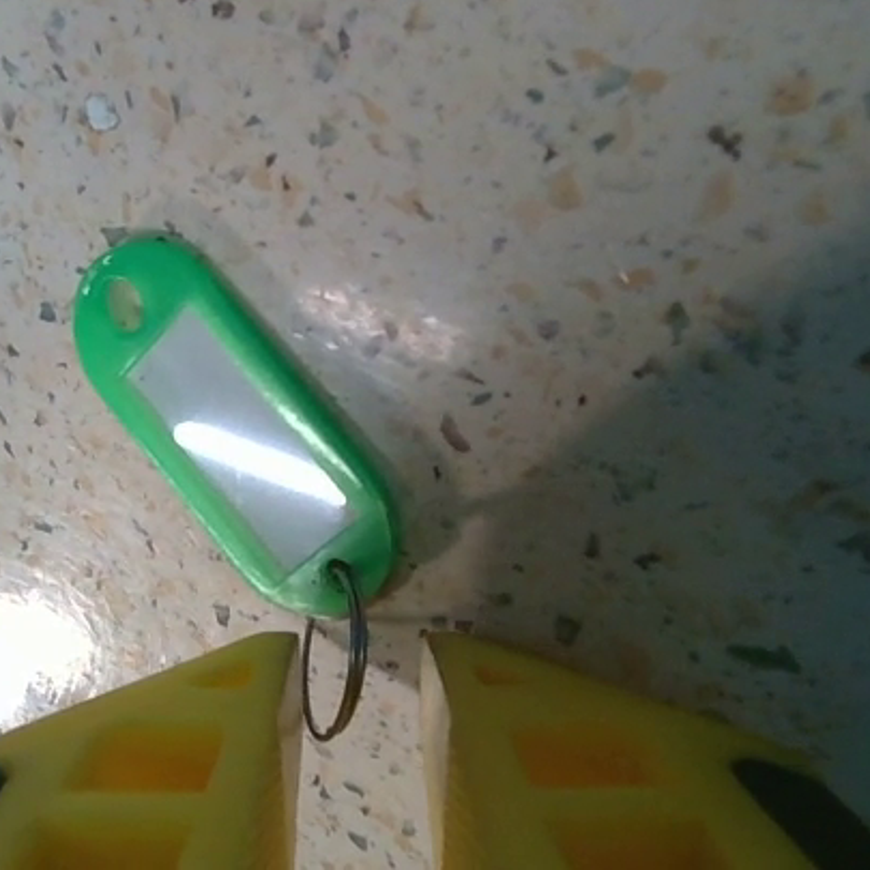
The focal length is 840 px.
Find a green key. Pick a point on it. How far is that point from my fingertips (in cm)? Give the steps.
Where the fingertips would meet: pixel (361, 675), depth ≈ 9.3 cm
Green key: pixel (267, 462), depth ≈ 9.5 cm
Forward = object depth - fingertip depth = 9.5 - 9.3 = 0.2 cm
Right of the fingertips ≈ -1.1 cm
Down from the fingertips ≈ -2.3 cm
Total distance = √(forward² + right² + down²) = √(0.2² + (-1.1)² + (-2.3)²) = 2.6 cm
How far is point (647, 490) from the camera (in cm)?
7.4
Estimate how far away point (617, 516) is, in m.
0.077
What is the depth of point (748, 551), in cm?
7.1
